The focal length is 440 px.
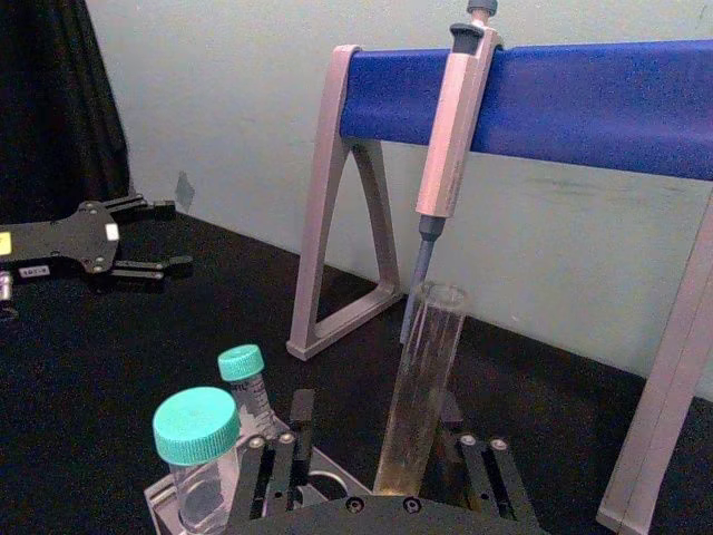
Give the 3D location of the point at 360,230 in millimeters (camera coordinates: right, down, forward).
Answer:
(8, -48, 564)

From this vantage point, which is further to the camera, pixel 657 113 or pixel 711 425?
pixel 711 425

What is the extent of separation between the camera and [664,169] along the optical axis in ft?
0.755

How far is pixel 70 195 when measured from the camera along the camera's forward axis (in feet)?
2.944

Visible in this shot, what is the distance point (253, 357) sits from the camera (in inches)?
8.58

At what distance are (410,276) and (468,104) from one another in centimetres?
27.8

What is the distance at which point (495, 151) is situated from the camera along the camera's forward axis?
0.938 ft

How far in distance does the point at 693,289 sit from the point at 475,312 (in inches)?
10.64

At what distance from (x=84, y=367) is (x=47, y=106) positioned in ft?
2.191

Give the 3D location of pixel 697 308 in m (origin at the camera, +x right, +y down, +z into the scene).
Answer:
(0.177, 0.021, 0.224)

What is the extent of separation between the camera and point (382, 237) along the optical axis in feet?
1.560

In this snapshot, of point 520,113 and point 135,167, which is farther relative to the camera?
point 135,167

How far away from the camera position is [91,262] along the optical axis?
1.068 feet

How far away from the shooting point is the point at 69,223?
348 millimetres

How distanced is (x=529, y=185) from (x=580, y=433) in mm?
216

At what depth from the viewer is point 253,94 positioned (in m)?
0.601

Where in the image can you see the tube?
(419, 391)

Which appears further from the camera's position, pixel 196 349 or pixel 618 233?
pixel 196 349
